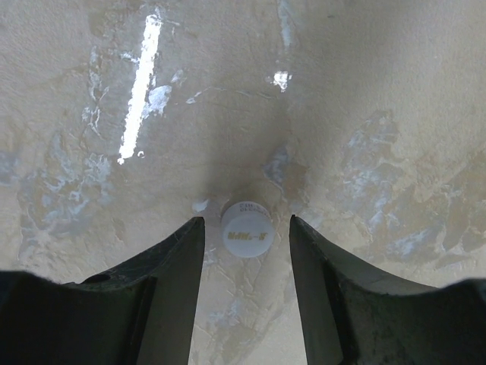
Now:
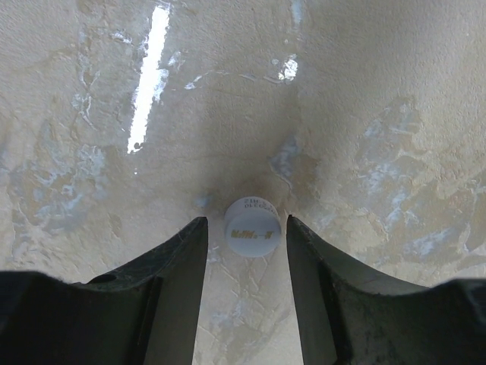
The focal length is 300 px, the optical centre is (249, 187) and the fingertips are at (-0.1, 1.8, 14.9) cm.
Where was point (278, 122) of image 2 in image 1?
[270, 133]
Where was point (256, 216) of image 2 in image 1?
[251, 218]
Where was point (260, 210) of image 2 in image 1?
[255, 213]
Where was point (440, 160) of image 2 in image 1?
[416, 167]
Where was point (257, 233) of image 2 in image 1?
[251, 234]
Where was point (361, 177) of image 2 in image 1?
[346, 183]
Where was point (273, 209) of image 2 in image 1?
[266, 212]
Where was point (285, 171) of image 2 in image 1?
[277, 177]
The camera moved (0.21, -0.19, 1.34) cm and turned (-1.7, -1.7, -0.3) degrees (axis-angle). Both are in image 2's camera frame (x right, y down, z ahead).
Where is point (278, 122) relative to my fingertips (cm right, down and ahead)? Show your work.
Match in image 1: (270, 133)
Lens distortion: small
With the camera's turn undone = (270, 133) rotated by (1.7, 1.7, 0.3) degrees = (279, 124)
Parallax in y = 124 − 122 = 2 px, too small to triangulate
Estimated depth ≈ 14.0 cm
Right of the camera = (x − centre x) × depth / focal length = (278 − 249) × 14.0 / 300 = 1.4 cm
Down from the camera = (y − centre y) × depth / focal length = (122 − 187) × 14.0 / 300 = -3.0 cm
Offset = (right, down, depth) − fingertips = (1.4, -3.0, 14.0) − (-0.1, 1.8, 14.9) = (1.5, -4.8, -0.9) cm
Between the fingers? no
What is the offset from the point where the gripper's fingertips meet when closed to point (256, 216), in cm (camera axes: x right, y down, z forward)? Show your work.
Match in image 1: (251, 218)
Lens distortion: small
With the camera's turn undone = (251, 218) rotated by (1.7, 1.7, 0.3) degrees = (260, 209)
Parallax in y = 209 − 216 = -7 px, too small to triangulate
Estimated depth ≈ 14.8 cm
Right of the camera = (x − centre x) × depth / focal length = (256 − 249) × 14.8 / 300 = 0.3 cm
Down from the camera = (y − centre y) × depth / focal length = (216 − 187) × 14.8 / 300 = 1.4 cm
Offset = (right, down, depth) − fingertips = (0.3, 1.4, 14.8) − (-0.1, 1.8, 14.9) = (0.4, -0.4, -0.1) cm
Between the fingers? yes
